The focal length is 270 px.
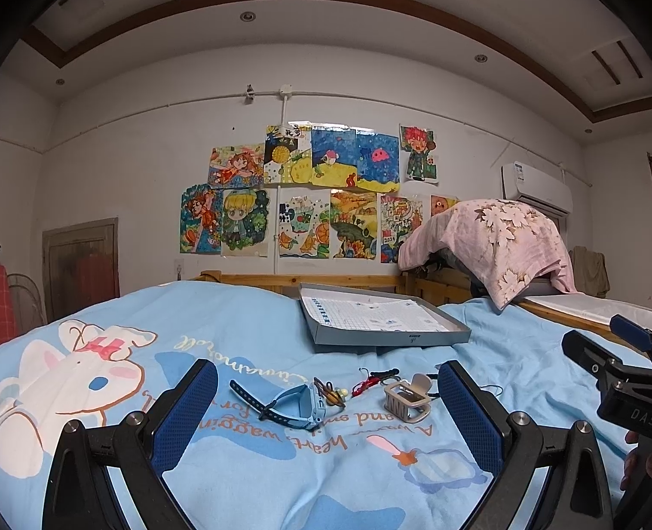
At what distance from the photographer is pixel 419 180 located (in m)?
1.409

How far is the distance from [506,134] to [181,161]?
2203 mm

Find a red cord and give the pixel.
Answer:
(365, 385)

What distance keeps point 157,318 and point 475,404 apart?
0.440m

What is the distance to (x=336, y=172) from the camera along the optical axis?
1.354 metres

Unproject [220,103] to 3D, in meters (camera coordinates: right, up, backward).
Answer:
(-0.610, 0.960, -1.252)

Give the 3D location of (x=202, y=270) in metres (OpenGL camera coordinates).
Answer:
(-0.658, -0.019, -1.301)

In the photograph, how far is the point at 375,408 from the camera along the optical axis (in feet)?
0.933

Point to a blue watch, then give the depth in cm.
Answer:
(289, 402), 27.9 cm

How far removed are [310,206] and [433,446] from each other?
1263 mm

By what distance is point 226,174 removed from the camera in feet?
4.225

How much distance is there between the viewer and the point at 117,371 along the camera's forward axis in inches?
8.11

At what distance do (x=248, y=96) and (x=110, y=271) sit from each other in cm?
132.2

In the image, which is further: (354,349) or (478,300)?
(478,300)

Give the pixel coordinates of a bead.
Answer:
(330,394)

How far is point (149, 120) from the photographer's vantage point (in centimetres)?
119.8

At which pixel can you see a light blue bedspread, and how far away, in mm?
(255, 314), 458 mm

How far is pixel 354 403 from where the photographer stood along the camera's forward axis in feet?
0.962

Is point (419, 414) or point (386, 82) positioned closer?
point (419, 414)

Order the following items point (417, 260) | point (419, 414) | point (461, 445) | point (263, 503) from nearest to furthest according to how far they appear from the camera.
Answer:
1. point (263, 503)
2. point (461, 445)
3. point (419, 414)
4. point (417, 260)

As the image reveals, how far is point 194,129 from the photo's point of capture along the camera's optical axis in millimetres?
1245
